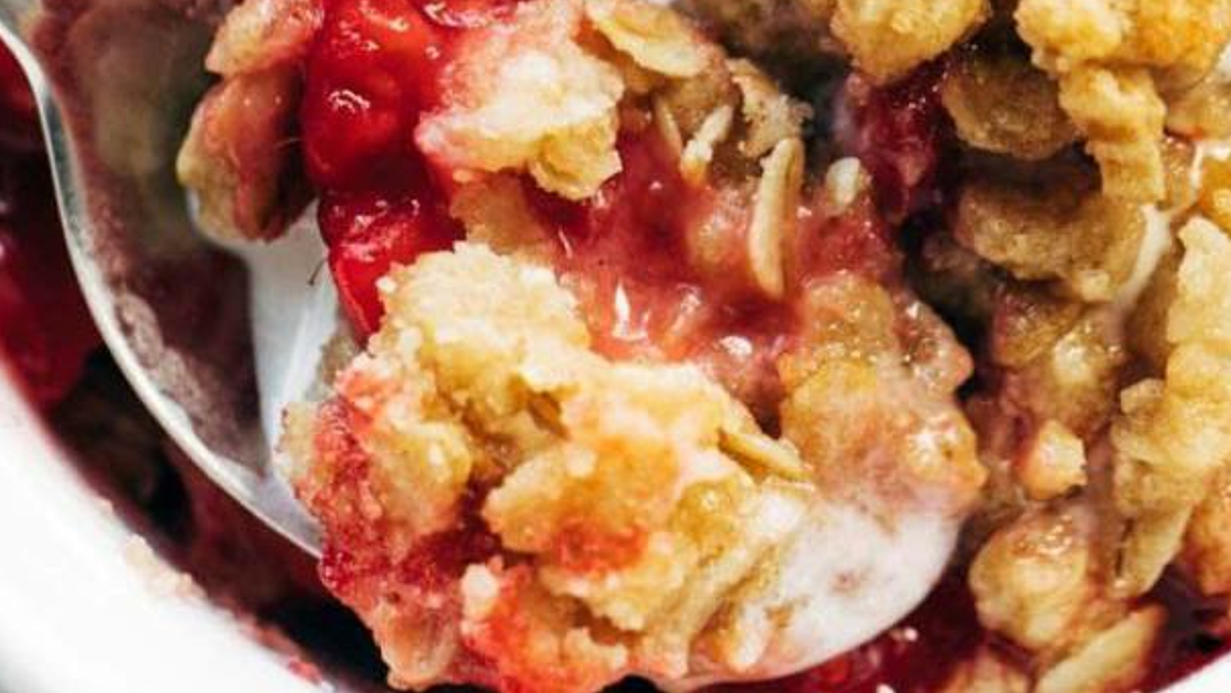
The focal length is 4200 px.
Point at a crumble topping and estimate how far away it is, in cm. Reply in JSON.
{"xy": [543, 496], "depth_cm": 19.0}
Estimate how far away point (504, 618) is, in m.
0.19
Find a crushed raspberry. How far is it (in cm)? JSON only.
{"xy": [390, 76], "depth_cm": 20.1}
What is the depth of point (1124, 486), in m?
0.20
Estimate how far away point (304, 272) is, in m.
0.21
